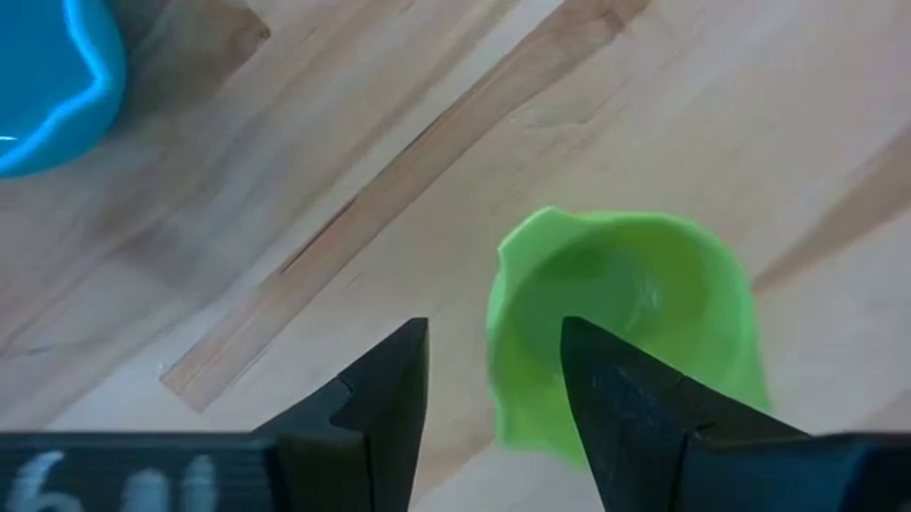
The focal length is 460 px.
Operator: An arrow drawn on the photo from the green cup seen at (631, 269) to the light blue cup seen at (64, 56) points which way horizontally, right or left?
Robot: left
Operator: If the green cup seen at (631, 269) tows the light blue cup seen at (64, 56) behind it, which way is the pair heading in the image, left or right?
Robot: right
